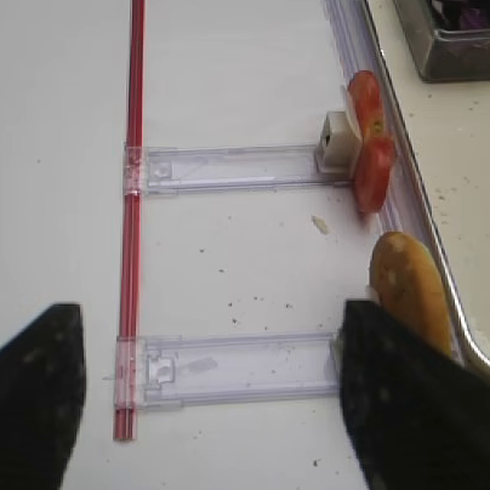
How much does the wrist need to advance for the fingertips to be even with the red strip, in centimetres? About 25.4cm
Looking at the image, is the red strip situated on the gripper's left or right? Left
